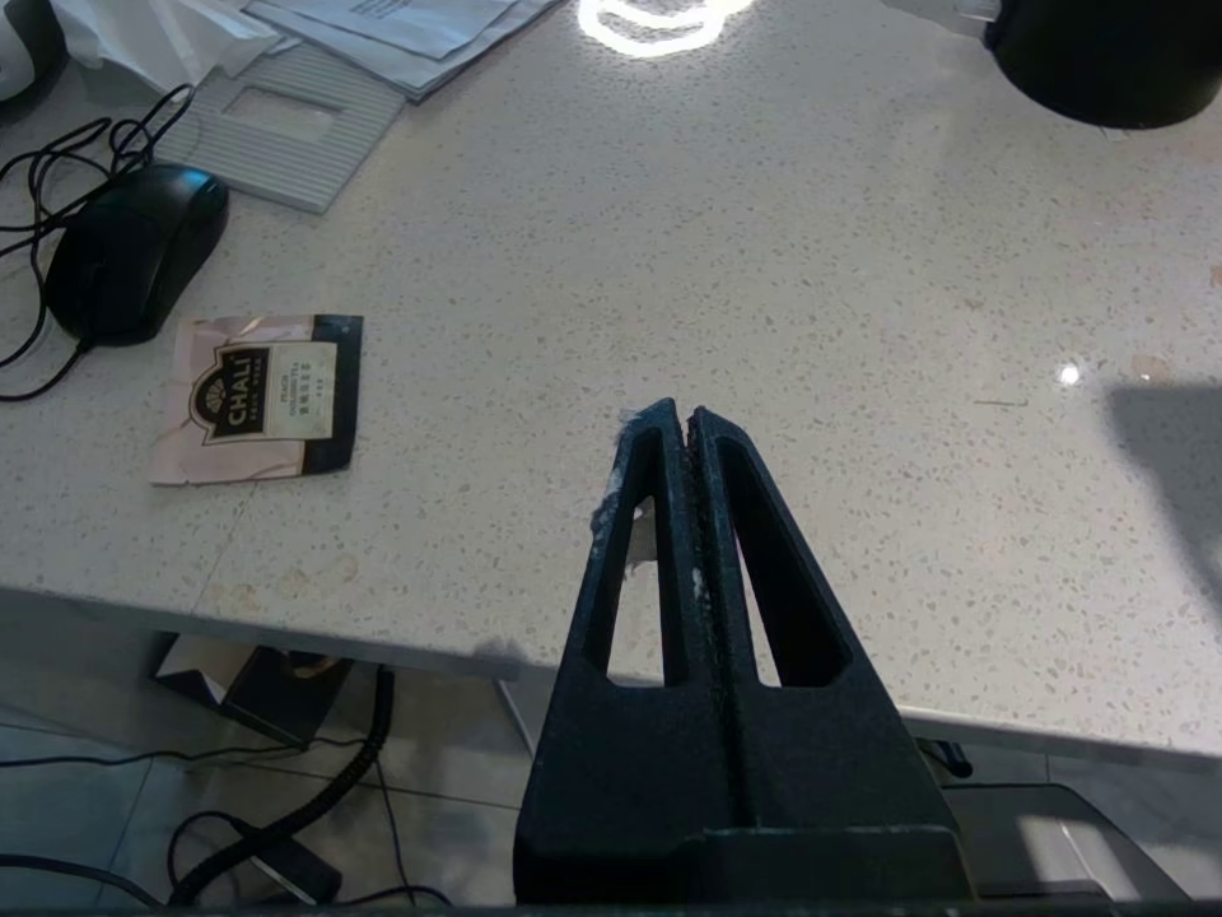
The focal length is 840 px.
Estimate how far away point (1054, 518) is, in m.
0.361
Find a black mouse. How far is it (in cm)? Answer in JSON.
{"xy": [139, 237], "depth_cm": 40.7}
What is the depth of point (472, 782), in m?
1.117
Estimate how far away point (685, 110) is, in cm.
48.8
